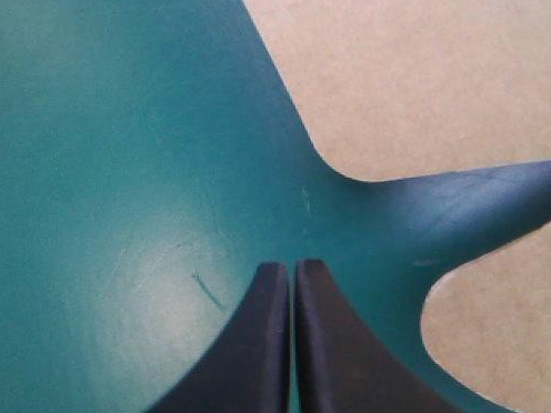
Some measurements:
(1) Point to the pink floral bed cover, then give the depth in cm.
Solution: I can't tell, because I don't see any pink floral bed cover.
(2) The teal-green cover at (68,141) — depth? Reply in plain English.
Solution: The depth of the teal-green cover at (68,141) is 22.9 cm.
